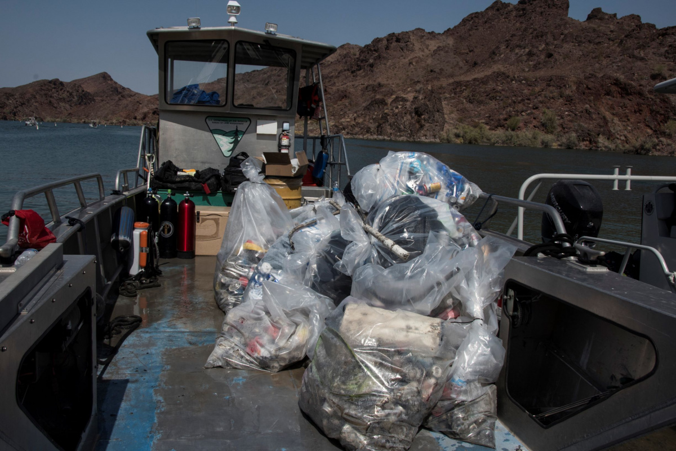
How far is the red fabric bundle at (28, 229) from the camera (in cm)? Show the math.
Edge pixels: (12, 209), (40, 248)
True size ~ 21.9 cm
Size in the image = sqrt((40 - 12)**2 + (248 - 209)**2) = 48 px
Focal length ~ 490 px
Distance = focal length * true size / size in the image = 490 * 21.9 / 48 = 223.6 cm
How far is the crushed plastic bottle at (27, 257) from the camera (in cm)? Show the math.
Edge pixels: (14, 266), (36, 249)
True size ~ 10.0 cm
Size in the image = sqrt((36 - 14)**2 + (266 - 249)**2) = 28 px
Distance = focal length * true size / size in the image = 490 * 10.0 / 28 = 175.0 cm
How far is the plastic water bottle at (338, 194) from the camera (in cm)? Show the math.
Edge pixels: (333, 183), (344, 204)
True size ~ 19.1 cm
Size in the image = sqrt((344 - 333)**2 + (204 - 183)**2) = 24 px
Distance = focal length * true size / size in the image = 490 * 19.1 / 24 = 390.0 cm
